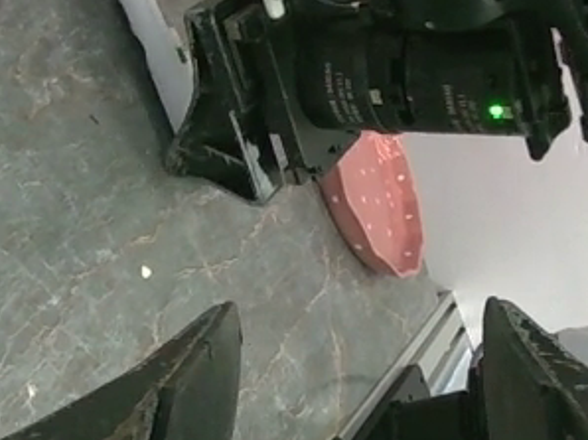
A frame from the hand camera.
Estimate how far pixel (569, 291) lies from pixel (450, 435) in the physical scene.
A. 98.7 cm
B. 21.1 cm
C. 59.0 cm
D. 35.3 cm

D

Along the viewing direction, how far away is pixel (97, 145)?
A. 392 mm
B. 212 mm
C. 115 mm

A

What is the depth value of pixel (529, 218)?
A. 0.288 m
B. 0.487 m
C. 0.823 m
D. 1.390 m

C

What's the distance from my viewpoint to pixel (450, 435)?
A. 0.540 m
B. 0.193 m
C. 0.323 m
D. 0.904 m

A

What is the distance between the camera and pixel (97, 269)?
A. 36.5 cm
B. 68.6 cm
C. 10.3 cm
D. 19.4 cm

A

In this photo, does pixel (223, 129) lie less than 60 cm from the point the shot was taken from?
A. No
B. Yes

B

